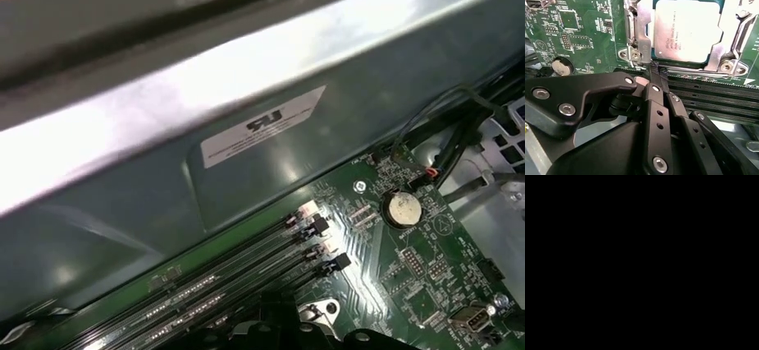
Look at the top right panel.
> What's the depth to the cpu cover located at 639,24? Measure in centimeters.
12.8
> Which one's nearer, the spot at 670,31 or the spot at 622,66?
spot at 670,31
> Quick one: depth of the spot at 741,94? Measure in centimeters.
15.0
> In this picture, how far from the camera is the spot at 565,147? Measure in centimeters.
6.7
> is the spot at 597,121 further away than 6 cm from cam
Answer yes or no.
Yes
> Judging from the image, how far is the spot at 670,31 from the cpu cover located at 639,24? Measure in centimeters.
2.2
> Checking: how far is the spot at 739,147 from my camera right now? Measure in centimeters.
16.6
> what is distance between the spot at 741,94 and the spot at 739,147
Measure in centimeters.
5.2
